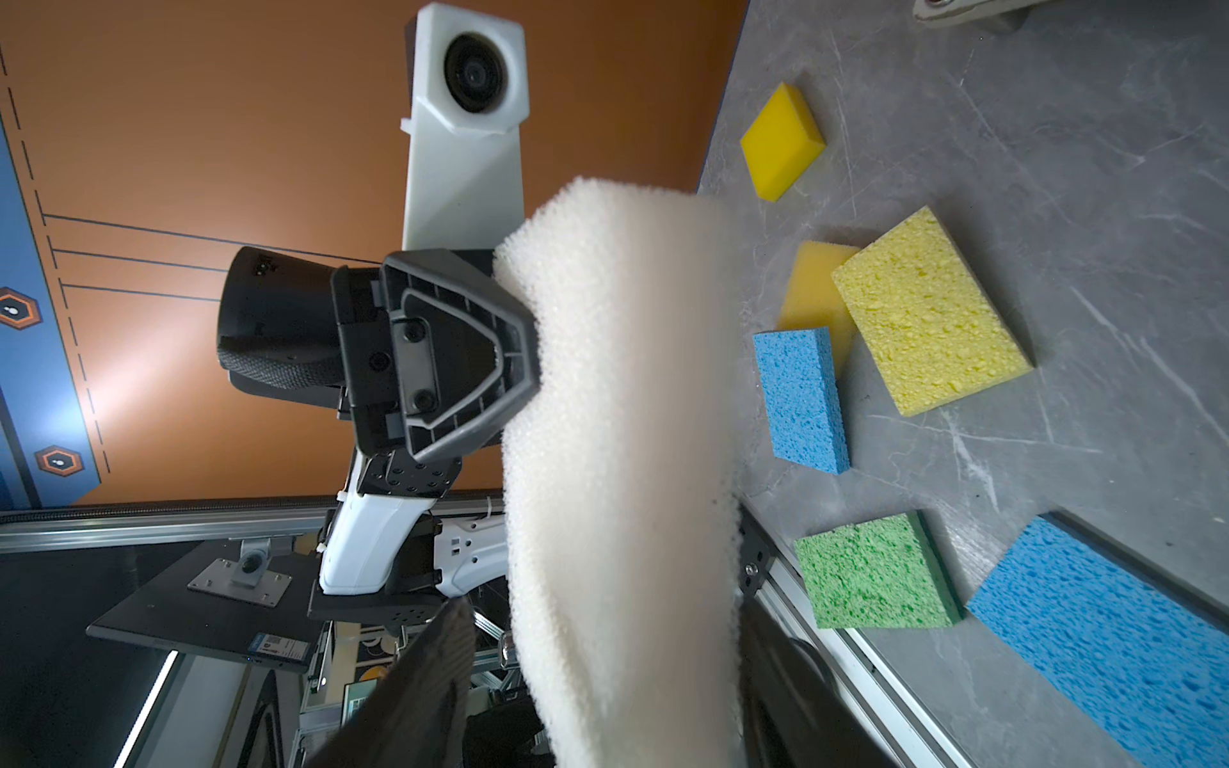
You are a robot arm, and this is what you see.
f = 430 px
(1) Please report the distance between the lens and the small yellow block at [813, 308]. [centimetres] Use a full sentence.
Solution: The small yellow block at [813, 308] is at a depth of 39.3 centimetres.
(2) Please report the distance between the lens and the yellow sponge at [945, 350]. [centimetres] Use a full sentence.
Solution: The yellow sponge at [945, 350] is at a depth of 29.6 centimetres.
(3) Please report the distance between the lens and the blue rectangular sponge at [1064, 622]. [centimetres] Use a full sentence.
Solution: The blue rectangular sponge at [1064, 622] is at a depth of 24.1 centimetres.
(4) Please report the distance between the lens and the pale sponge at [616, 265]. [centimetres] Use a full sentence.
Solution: The pale sponge at [616, 265] is at a depth of 7.0 centimetres.
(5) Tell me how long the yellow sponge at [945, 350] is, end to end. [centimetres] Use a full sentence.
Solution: The overall length of the yellow sponge at [945, 350] works out to 12.0 centimetres.
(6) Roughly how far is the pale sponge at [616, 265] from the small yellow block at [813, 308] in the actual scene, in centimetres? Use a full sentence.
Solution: The segment joining the pale sponge at [616, 265] and the small yellow block at [813, 308] has a length of 37.7 centimetres.
